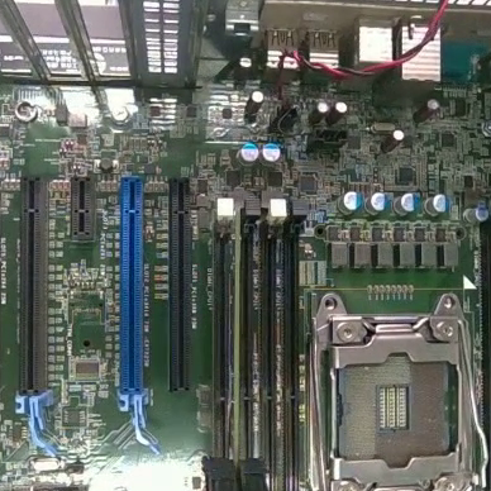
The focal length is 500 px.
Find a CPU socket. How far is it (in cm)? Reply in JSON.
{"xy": [394, 416], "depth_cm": 22.6}
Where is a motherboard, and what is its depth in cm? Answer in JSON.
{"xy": [138, 286], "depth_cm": 21.7}
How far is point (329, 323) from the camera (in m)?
0.224
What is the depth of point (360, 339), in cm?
22.4
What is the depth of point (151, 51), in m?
0.192
